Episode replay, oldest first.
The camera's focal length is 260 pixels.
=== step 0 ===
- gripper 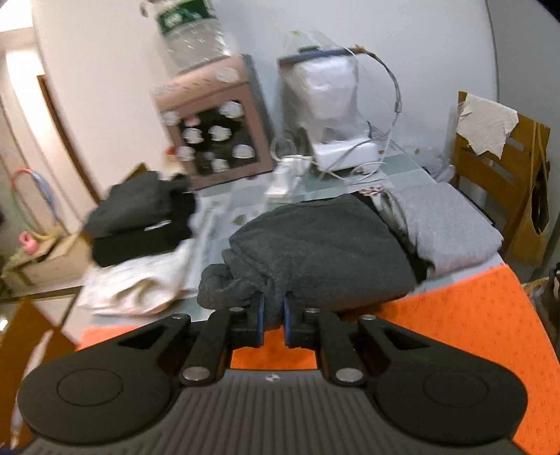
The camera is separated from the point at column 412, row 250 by 349 millimeters.
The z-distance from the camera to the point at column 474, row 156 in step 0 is 735 millimeters.
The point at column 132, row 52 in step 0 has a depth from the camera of 677 millimeters.
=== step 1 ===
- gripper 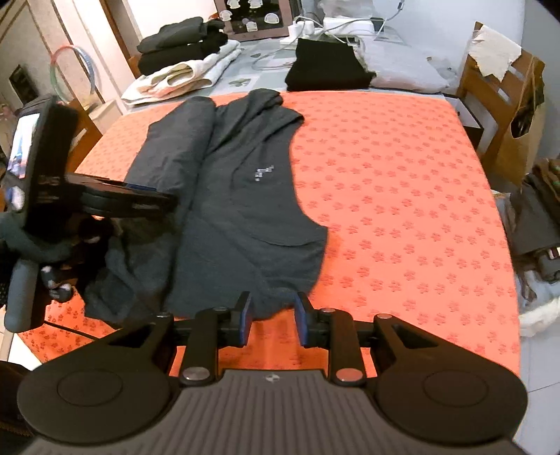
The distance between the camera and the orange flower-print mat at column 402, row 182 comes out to 285 millimeters.
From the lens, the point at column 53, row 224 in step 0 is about 2126 millimeters away.
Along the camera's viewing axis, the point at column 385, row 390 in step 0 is 49 millimeters out.
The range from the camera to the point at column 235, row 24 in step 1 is 723 millimeters.
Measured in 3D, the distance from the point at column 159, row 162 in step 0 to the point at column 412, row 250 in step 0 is 954 millimeters.
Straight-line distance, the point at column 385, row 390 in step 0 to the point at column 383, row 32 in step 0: 1012 millimeters.
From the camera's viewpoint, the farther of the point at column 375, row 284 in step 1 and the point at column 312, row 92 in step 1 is the point at column 312, row 92 in step 1.
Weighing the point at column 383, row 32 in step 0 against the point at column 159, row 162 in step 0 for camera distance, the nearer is the point at column 383, row 32 in step 0.
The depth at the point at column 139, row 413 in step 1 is 39 millimeters.
